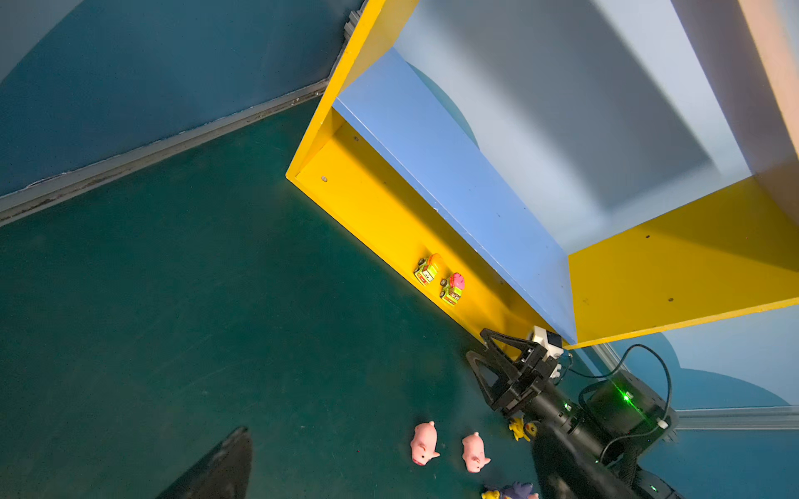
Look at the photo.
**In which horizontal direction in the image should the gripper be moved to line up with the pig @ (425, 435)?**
Right.

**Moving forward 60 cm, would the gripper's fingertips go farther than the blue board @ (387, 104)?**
Yes.

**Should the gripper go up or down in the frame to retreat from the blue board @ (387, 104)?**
Down.

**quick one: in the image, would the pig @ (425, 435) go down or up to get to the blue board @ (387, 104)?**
Up.

